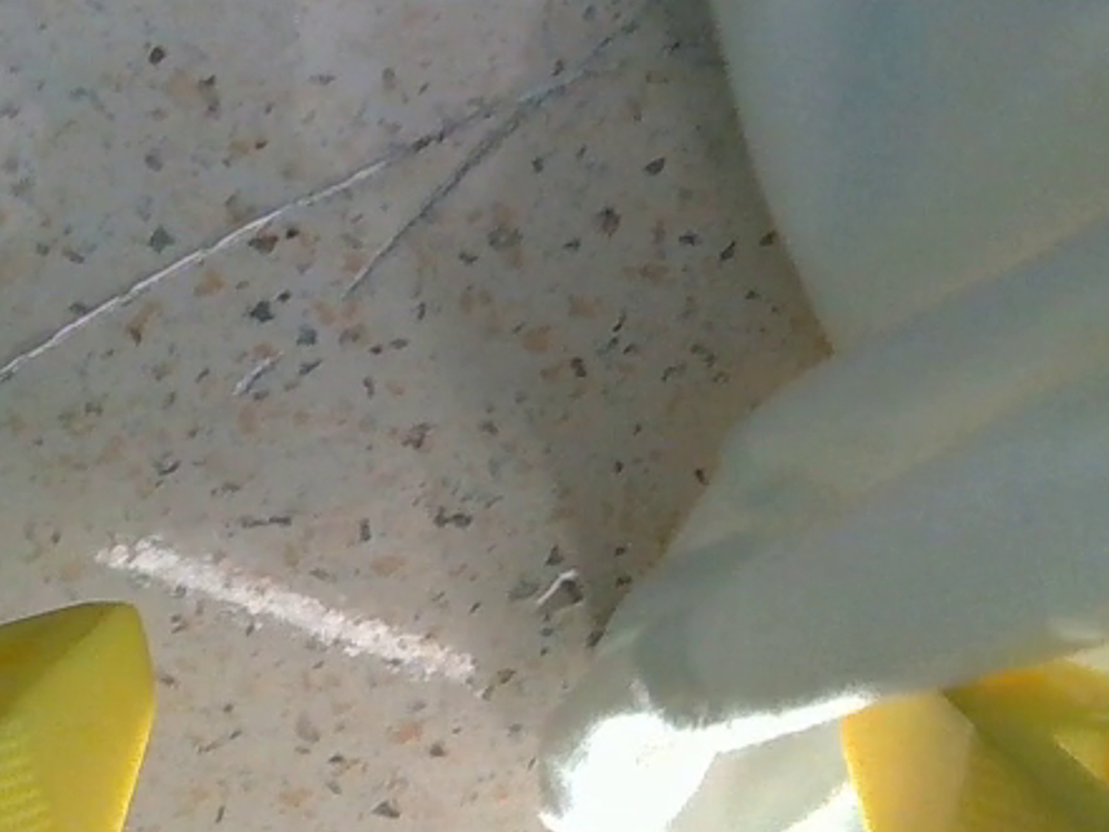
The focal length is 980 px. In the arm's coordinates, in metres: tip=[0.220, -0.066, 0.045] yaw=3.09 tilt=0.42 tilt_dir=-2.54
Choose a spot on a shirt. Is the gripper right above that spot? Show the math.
Shirt: at (984, 207)
Where the gripper would land: (403, 513)
Offset right in the image: about 0.070 m
Offset up in the image: about 0.040 m
Image right, in the arm's axes = (cos(yaw), sin(yaw)) = (cos(3.09), sin(3.09)) = (-0.999, 0.052)
Image up, in the arm's axes = (-sin(yaw), cos(yaw)) = (-0.052, -0.999)
Move = offset right * image right + offset up * image up = 0.070 * (-0.999, 0.052) + 0.040 * (-0.052, -0.999) = (-0.072, -0.036) m
Target = tip + move = (0.220, -0.066) + (-0.072, -0.036) = (0.148, -0.102) m
Length of the move = sqrt((-0.072)^2 + (-0.036)^2) = 0.080 m
Lined up (within 0.02 m)? 0.080 >= 0.02, so no
